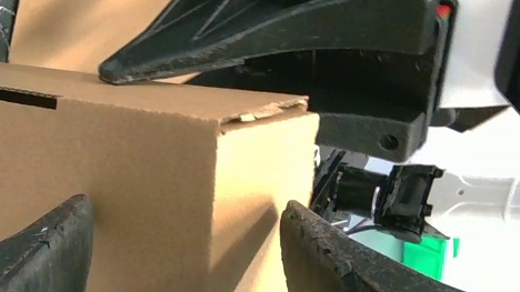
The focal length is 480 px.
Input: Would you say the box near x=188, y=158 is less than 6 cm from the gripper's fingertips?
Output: Yes
